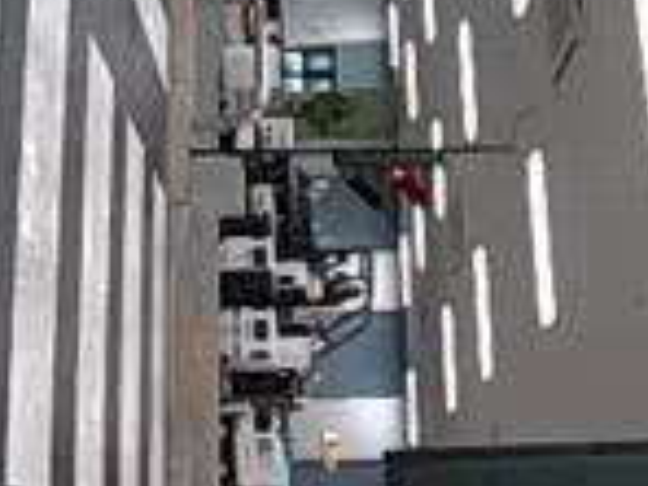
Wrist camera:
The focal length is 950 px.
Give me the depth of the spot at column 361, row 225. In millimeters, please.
11134 mm
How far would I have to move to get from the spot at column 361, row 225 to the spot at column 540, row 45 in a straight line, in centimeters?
445.6 cm
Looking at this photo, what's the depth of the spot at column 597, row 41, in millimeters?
5748 mm
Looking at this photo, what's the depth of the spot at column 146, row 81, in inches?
238.1 in
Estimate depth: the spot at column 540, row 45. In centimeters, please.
697.5 cm
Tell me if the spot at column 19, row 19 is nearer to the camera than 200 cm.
No
